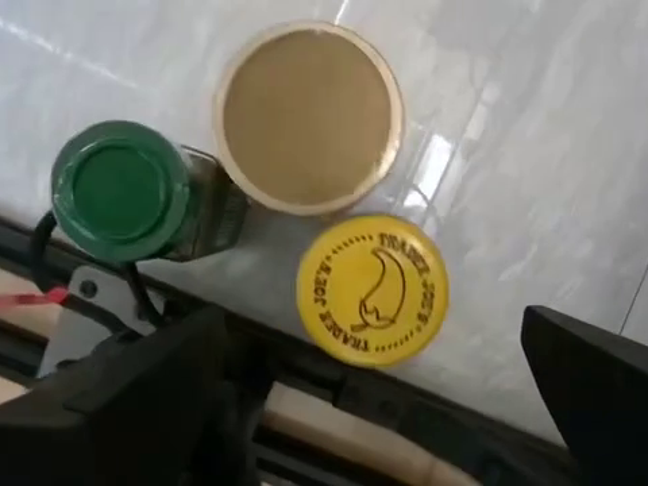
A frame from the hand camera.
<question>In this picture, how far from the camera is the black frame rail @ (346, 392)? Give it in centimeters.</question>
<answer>roughly 22.7 cm</answer>
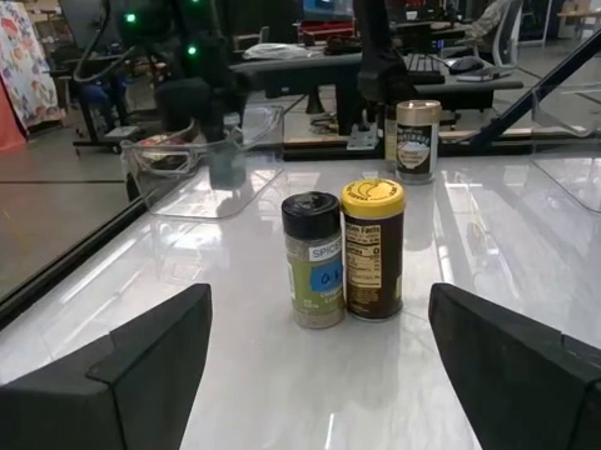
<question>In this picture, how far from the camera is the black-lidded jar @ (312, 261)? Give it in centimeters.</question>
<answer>roughly 30.7 cm</answer>
